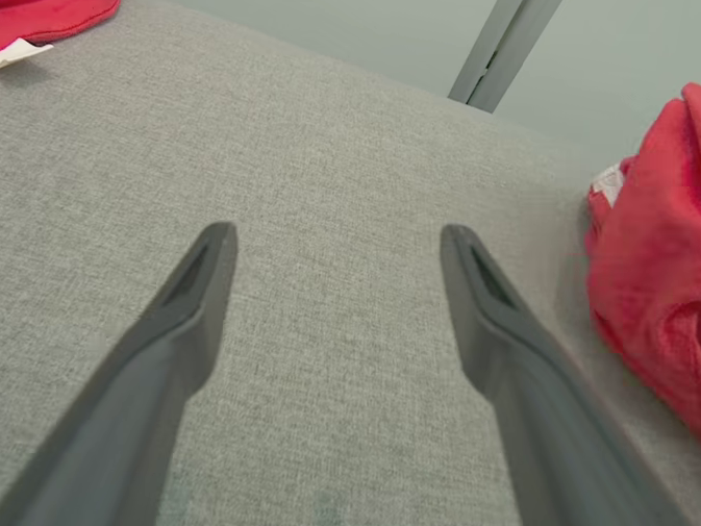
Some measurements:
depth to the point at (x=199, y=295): 8 cm
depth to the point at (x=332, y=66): 40 cm
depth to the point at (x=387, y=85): 41 cm
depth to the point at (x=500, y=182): 33 cm
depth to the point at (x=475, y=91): 73 cm
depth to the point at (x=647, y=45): 68 cm
